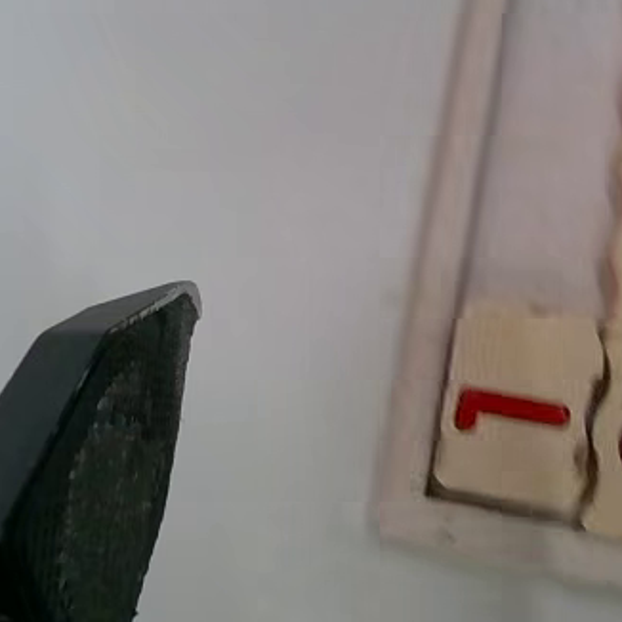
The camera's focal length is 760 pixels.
Does the width of the tile exceed 5 centimeters?
A: No
B: Yes
-> A
Would moving the tile left or right bring it to the horizontal centre of the image?
A: right
B: left
-> B
